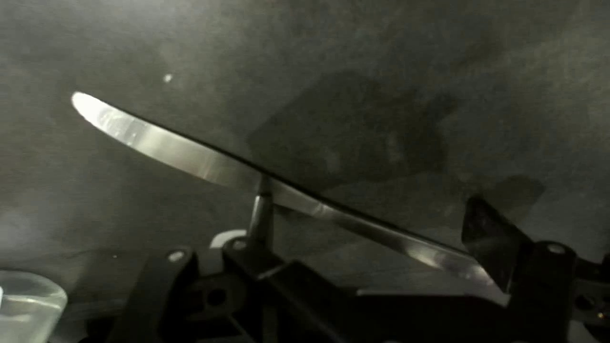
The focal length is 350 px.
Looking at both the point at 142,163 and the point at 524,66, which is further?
the point at 142,163

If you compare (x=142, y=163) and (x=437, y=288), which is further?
(x=437, y=288)

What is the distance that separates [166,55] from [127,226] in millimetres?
104

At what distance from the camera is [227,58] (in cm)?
11.5

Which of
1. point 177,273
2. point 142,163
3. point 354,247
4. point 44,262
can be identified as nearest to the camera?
point 177,273

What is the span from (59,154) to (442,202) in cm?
16.8

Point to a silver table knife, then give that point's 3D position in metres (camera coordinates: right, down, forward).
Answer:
(185, 155), at (-0.050, -0.007, 0.145)

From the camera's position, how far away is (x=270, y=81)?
12.0cm

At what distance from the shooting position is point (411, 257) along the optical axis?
0.189 meters

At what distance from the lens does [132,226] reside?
18.0 centimetres

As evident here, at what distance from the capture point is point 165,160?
148 mm

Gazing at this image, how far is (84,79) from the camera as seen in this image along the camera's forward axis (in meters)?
0.123

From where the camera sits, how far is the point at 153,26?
0.109 meters

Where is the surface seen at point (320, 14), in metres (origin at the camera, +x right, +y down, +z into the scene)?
(0.004, -0.047, 0.104)

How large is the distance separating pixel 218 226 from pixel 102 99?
0.079 meters

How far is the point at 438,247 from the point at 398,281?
0.124 ft

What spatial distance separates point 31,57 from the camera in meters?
0.118

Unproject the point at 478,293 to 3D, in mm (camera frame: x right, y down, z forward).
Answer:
(104, 74, 211)
